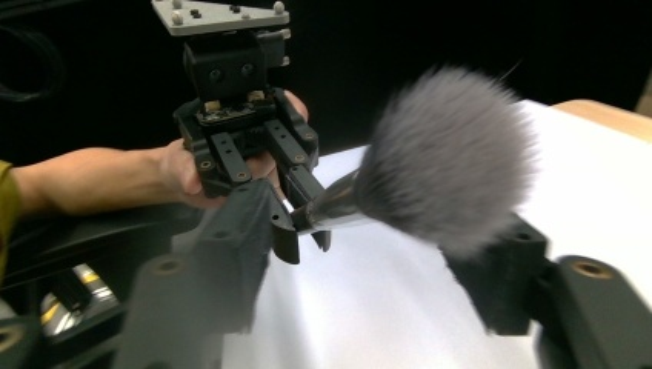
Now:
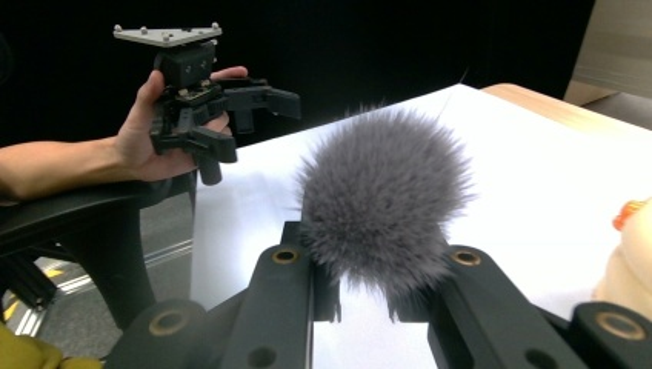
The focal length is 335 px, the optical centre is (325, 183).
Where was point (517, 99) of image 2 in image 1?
[591, 115]
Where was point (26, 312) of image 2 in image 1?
[65, 316]
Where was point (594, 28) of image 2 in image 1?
out of view
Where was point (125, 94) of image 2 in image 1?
[164, 106]
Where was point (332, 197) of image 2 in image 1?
moved
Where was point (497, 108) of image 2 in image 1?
[571, 127]
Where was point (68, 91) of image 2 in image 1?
[111, 103]
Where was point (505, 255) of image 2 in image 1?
hidden
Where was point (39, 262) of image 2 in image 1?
[79, 267]
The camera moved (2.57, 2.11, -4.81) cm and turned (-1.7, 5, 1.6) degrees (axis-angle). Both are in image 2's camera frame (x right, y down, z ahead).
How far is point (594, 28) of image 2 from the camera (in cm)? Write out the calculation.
In image 1: out of view, so can't triangulate
Depth by eye ≈ 134.4 cm
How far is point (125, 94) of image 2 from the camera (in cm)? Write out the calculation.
In image 1: (164, 106)
Lens distortion: small
Without the rotation = (164, 106) rotated by (1.7, -5, -1.6) degrees = (123, 97)
Parallax in y = 97 - 94 = 3 px, too small to triangulate
Depth by eye ≈ 96.4 cm
